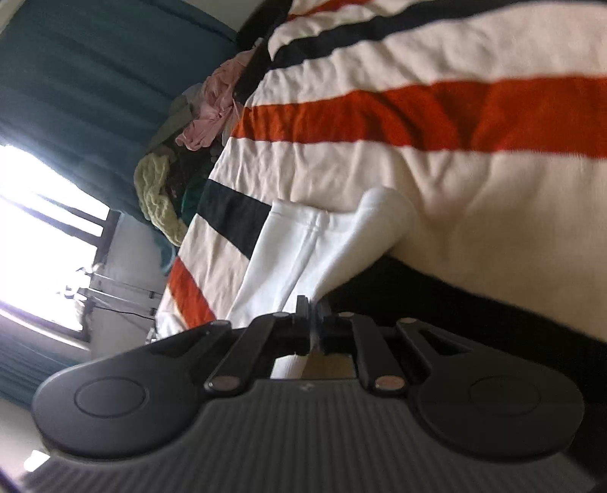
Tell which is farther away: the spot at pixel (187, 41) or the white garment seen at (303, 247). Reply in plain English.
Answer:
Of the spot at pixel (187, 41) and the white garment seen at (303, 247), the more remote from the camera is the spot at pixel (187, 41).
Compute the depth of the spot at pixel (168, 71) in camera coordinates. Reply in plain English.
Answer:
From where the picture was taken, the spot at pixel (168, 71) is about 143.3 cm away.
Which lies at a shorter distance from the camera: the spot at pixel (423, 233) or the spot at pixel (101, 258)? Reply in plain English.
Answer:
Between the spot at pixel (423, 233) and the spot at pixel (101, 258), the one that comes first in depth is the spot at pixel (423, 233).
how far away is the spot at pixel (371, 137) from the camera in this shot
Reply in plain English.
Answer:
The spot at pixel (371, 137) is at a depth of 30.2 cm.
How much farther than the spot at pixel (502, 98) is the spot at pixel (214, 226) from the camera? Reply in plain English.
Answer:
In this image, the spot at pixel (214, 226) is behind the spot at pixel (502, 98) by roughly 38.5 cm.
